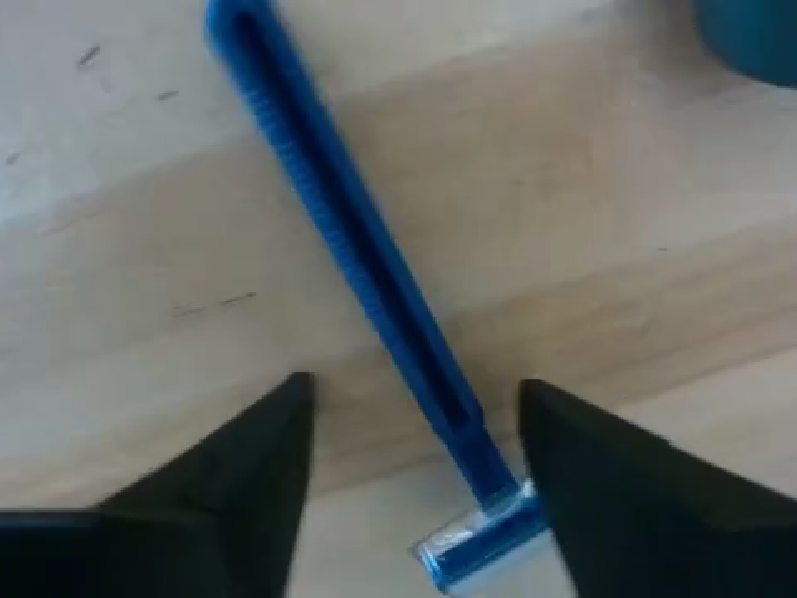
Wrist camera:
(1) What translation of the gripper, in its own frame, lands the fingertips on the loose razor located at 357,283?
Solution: left 1.2 centimetres / up 2.6 centimetres / back 0.6 centimetres
